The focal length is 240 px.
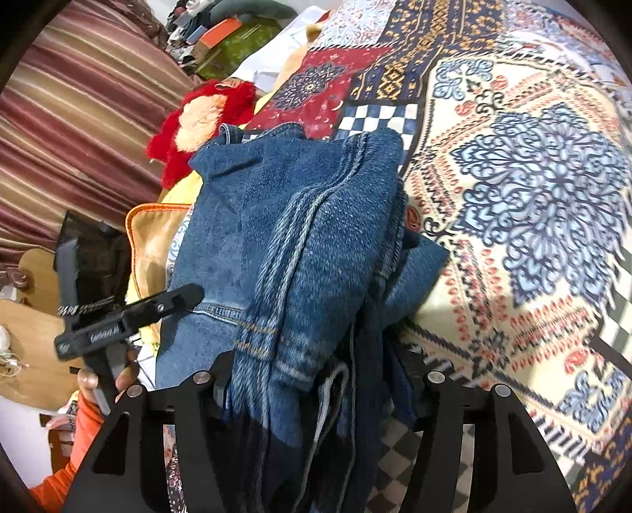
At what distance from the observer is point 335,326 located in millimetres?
76

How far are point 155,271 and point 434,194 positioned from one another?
32.9 centimetres

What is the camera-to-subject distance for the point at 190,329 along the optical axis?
0.176 m

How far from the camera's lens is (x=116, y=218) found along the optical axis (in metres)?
1.191

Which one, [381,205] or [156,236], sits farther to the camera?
[156,236]

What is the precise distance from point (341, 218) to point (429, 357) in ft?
0.291

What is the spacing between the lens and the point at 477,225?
0.109m

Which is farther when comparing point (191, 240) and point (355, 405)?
point (191, 240)

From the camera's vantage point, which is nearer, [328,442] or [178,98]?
[328,442]

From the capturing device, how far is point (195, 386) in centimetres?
6.8

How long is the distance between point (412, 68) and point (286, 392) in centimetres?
26.5

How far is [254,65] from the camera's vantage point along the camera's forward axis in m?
0.483

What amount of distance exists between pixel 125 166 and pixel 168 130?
110.4 centimetres

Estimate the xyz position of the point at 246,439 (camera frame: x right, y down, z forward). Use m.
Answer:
(-0.025, 0.060, 0.065)

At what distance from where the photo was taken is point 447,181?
0.412ft

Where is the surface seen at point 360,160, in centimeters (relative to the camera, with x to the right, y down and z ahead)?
(1.8, -4.5, 9.4)

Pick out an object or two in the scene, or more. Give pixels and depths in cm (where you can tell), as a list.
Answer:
- jeans (292, 221): 8.3 cm
- patterned bedspread (533, 178)

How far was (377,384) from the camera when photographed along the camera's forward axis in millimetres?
87
